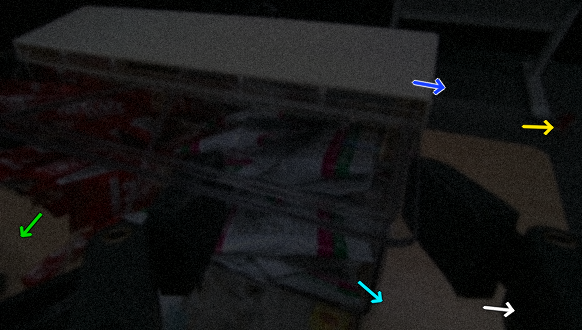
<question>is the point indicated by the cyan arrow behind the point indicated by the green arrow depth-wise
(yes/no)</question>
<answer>no</answer>
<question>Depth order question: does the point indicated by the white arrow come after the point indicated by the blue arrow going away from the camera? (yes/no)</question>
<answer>no</answer>
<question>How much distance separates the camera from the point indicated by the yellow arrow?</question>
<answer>approx. 125.3 centimeters</answer>
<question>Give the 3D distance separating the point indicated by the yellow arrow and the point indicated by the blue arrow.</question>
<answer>approx. 49.2 centimeters</answer>
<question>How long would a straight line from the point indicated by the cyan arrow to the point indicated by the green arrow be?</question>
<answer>approx. 47.1 centimeters</answer>
